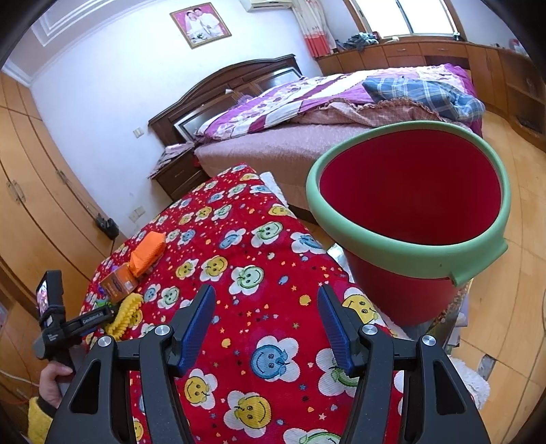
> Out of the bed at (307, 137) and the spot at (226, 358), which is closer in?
spot at (226, 358)
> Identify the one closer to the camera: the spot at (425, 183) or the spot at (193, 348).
spot at (193, 348)
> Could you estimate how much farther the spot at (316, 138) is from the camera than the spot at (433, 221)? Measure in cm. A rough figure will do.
39
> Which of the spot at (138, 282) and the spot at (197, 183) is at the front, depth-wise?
spot at (138, 282)
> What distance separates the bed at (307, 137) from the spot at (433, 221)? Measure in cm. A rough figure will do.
57
